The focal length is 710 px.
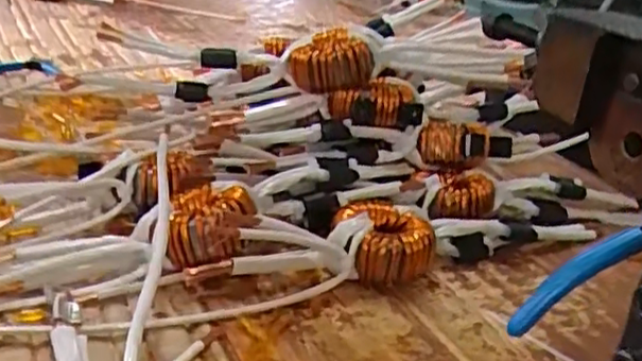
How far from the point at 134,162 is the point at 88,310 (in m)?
0.14

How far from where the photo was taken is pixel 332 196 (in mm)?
576

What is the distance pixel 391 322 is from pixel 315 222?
0.11m

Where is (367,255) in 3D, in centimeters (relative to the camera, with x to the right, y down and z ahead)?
(3.4, 5.5, 52.4)

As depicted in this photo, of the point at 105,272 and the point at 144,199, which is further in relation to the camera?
the point at 144,199

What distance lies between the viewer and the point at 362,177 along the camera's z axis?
1.992ft

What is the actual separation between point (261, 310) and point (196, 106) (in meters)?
0.25

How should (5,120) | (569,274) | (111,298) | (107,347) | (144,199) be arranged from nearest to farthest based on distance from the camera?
(569,274), (107,347), (111,298), (144,199), (5,120)

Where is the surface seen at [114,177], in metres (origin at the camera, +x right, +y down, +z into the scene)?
(-0.163, -0.002, 0.560)

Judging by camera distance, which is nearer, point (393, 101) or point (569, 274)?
point (569, 274)

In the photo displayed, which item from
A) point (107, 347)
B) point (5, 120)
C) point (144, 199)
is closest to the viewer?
point (107, 347)

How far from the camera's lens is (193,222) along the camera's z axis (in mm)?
497

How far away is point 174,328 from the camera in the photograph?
0.46 m

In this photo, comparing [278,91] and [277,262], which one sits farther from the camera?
[278,91]

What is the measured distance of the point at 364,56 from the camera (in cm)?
63.1

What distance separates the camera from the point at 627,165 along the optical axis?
25.1cm

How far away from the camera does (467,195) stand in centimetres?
63.1

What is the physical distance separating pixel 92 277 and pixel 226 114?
0.22 metres

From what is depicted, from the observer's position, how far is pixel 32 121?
2.431ft

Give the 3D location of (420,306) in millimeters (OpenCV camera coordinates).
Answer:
(74, 94, 528)

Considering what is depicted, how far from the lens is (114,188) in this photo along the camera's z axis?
0.55m

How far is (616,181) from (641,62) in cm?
4.4

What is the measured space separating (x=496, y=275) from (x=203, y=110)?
304mm
